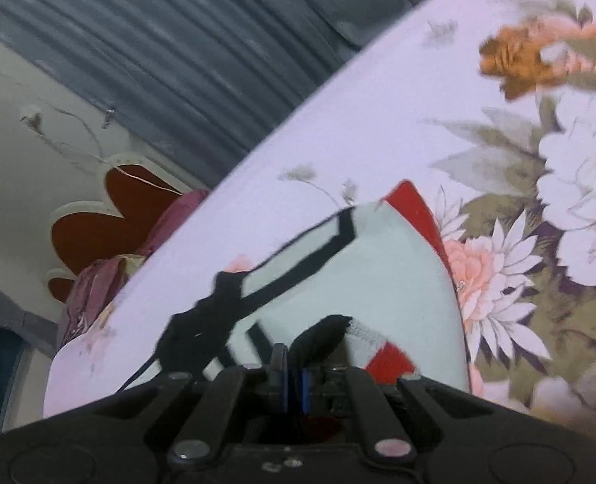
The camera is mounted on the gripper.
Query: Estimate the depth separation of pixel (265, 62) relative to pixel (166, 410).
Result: Around 118.1 centimeters.
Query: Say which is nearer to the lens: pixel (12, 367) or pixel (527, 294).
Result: Pixel (527, 294).
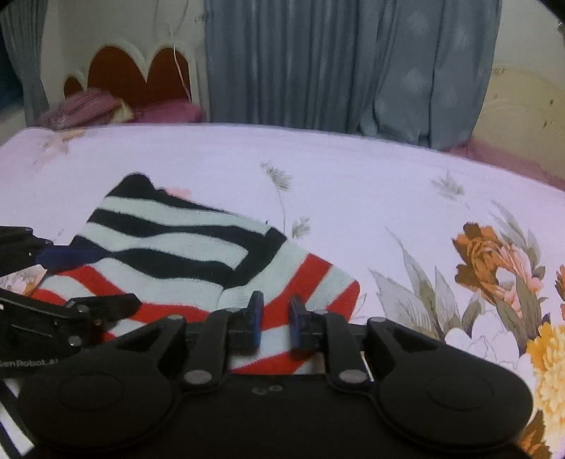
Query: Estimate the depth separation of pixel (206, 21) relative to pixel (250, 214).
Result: Around 75.8 centimeters.
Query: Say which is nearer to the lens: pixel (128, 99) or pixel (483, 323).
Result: Pixel (483, 323).
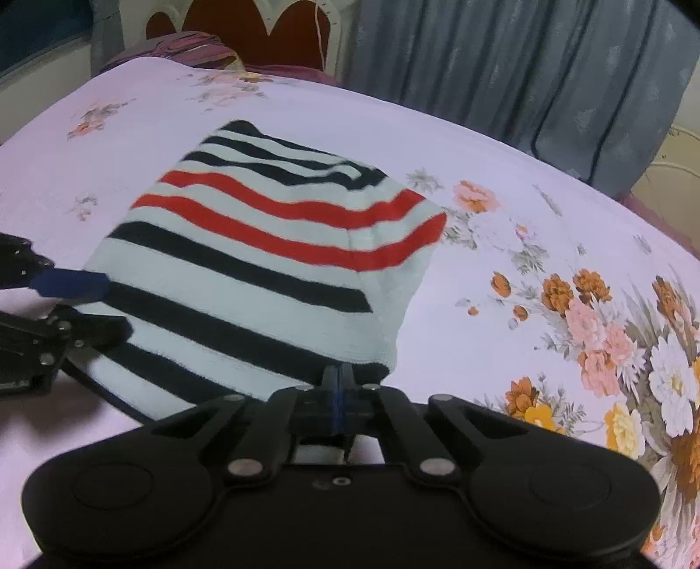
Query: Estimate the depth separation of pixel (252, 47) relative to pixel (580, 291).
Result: Around 100.7 centimeters.
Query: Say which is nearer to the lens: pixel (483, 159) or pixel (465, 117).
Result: Pixel (483, 159).
